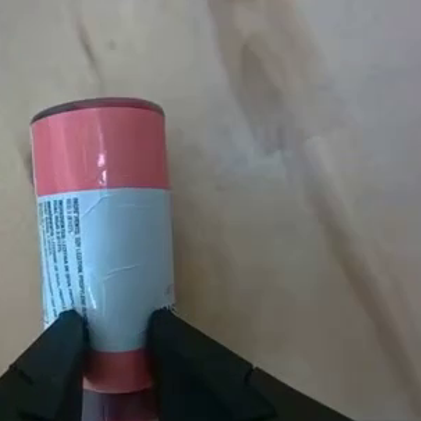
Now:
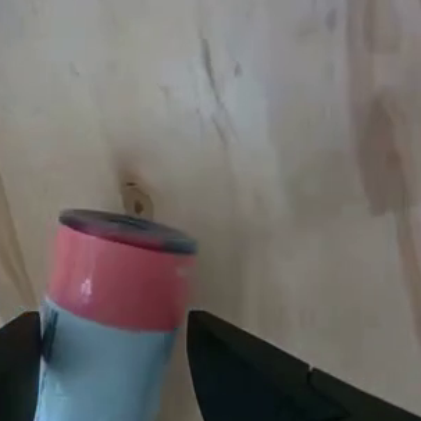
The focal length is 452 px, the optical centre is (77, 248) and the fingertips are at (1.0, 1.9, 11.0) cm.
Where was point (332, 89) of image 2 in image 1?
[201, 41]
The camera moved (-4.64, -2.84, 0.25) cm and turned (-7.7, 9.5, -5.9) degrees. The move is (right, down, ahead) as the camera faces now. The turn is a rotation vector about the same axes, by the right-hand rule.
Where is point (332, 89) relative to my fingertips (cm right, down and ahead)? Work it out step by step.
Same point in image 1: (201, 41)
Lens distortion: small
With the camera's turn undone = (201, 41) rotated by (7.7, -9.5, 5.9) degrees = (153, -17)
Parallax in x = 153 - 332 = -179 px
Pixels from centre = 153 - 77 = 76 px
Depth = (focal length × move right - pixels from centre × move ahead) / parallax = (452 × (-4.64) - 76 × 0.25) / (-179) = (-2097.28 - 19) / (-179) = -2116.28 / (-179) = 11.8 cm
Right of the camera = (x - centre x) × depth / focal length = (332 - 77) × 11.8 / 452 = 6.7 cm
Down from the camera = (y - centre y) × depth / focal length = (89 - 248) × 11.8 / 452 = -4.2 cm
From the fingertips = (right, down, depth) - fingertips = (6.7, -4.2, 11.8) - (1.0, 1.9, 11.0) = (5.7, -6.1, 0.8) cm
Is that point where the fingertips would close? no
